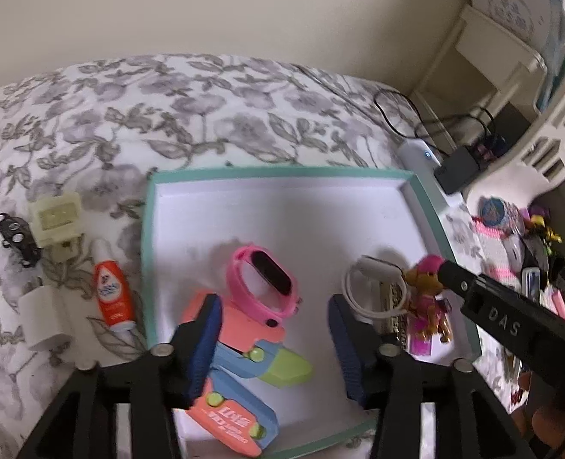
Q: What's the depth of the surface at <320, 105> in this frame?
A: 13.9 inches, roughly.
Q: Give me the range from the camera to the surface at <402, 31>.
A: 15.2 inches, roughly.
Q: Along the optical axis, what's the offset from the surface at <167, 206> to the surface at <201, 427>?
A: Just about -3.0 inches.
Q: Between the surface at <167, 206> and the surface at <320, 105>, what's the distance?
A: I get 10.3 inches.
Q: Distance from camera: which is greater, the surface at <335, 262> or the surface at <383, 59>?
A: The surface at <383, 59>, by depth.
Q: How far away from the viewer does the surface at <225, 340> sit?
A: 6.3 inches from the camera.
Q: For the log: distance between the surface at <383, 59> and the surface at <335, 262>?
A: roughly 18.6 inches
